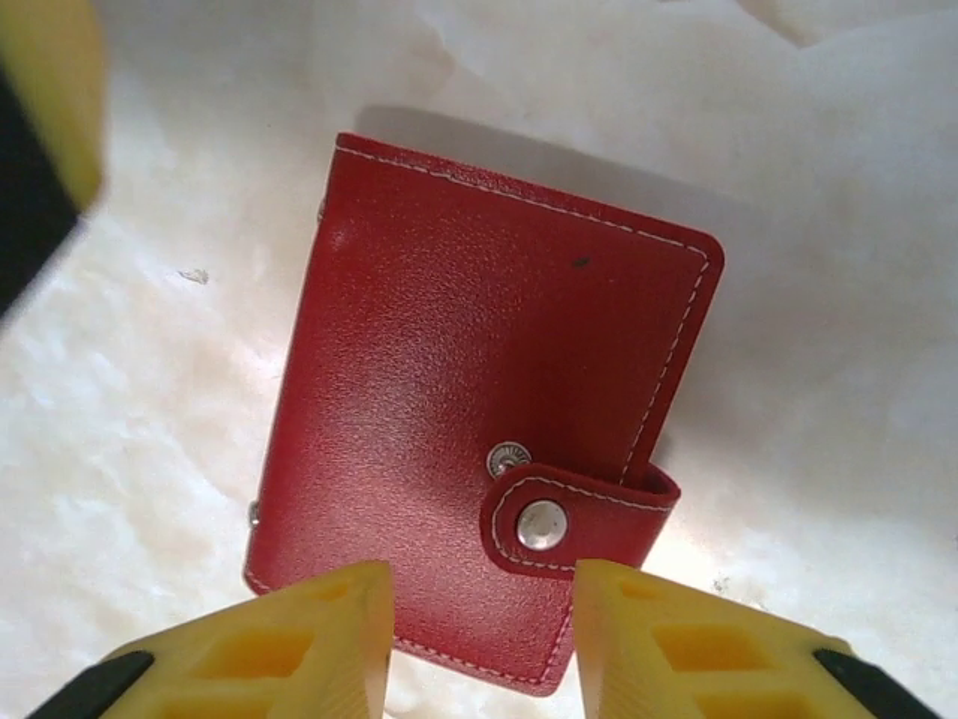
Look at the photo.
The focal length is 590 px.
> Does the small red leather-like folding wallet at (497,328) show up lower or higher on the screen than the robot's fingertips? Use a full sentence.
The small red leather-like folding wallet at (497,328) is higher in the camera image.
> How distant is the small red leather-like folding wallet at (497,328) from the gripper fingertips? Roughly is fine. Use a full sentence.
Right now, the small red leather-like folding wallet at (497,328) is 0.05 metres from the gripper tips.
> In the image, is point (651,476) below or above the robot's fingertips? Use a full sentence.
Point (651,476) appears above the robot's fingertips in the image.
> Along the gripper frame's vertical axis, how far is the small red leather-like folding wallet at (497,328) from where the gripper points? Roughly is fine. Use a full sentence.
In the gripper frame, the vertical correction needed to align with the small red leather-like folding wallet at (497,328) is 0.03 metres up.
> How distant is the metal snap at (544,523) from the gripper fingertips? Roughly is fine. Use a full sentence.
Right now, the metal snap at (544,523) is 0.02 metres from the gripper tips.
